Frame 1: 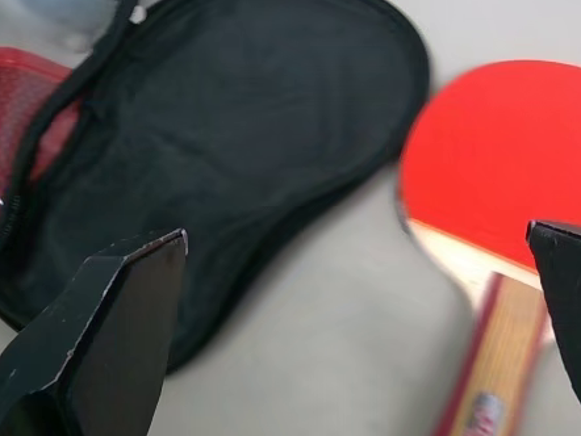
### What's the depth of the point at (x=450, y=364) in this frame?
21.3 cm

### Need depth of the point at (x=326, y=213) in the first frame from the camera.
24.8 cm

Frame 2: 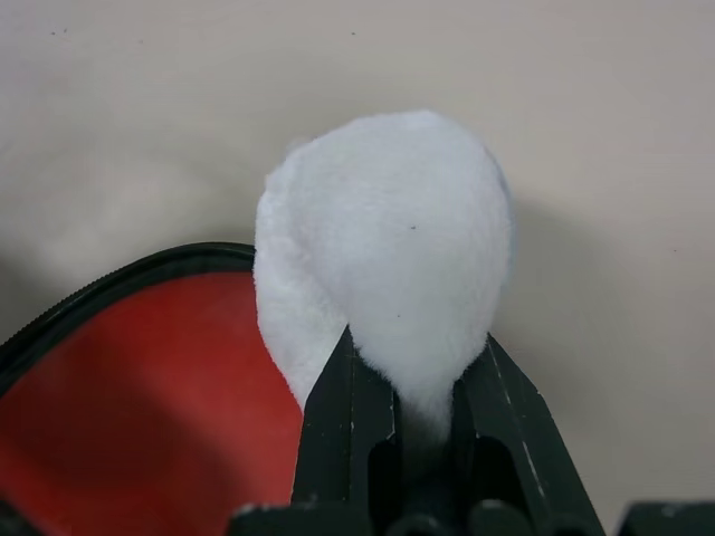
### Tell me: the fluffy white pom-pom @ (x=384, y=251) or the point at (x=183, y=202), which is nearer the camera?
the fluffy white pom-pom @ (x=384, y=251)

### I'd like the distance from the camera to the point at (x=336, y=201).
7.3 cm

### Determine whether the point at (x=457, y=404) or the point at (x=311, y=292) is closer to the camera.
the point at (x=457, y=404)

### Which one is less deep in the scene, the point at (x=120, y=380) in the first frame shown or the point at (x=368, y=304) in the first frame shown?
the point at (x=120, y=380) in the first frame shown

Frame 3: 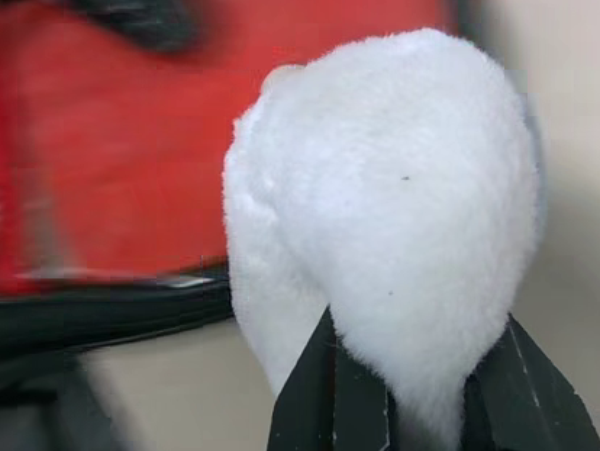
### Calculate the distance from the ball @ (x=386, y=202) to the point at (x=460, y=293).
1.3 cm

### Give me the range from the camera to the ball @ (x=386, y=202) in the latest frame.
6.4 cm

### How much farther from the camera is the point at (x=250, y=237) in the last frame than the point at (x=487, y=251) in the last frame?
3.8 cm

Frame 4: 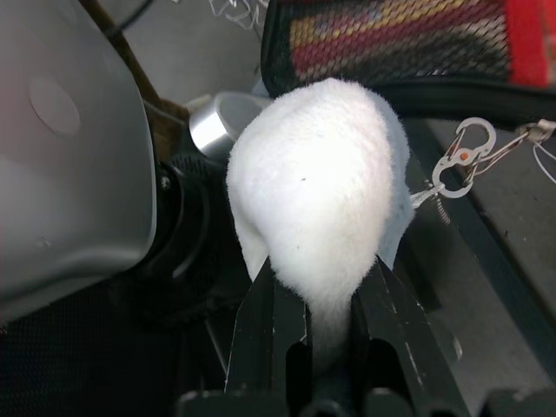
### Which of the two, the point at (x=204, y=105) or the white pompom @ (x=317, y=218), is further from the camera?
the point at (x=204, y=105)

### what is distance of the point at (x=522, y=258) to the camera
70.9 cm

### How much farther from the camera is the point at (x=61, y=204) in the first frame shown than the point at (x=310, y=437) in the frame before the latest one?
18.6 cm

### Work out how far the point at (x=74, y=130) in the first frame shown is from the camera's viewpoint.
26.6 cm

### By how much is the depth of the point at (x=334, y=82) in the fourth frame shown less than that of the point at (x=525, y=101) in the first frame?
19.4 cm

